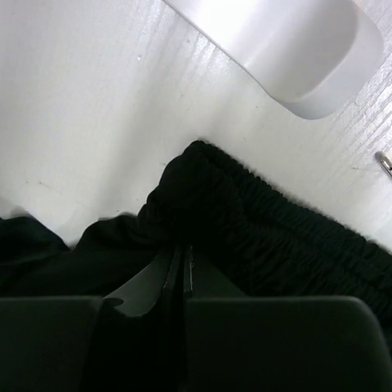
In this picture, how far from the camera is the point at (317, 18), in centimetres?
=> 8.5
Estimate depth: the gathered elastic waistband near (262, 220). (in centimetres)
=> 13.4
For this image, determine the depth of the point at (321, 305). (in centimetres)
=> 3.3
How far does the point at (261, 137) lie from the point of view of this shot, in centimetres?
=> 12.7
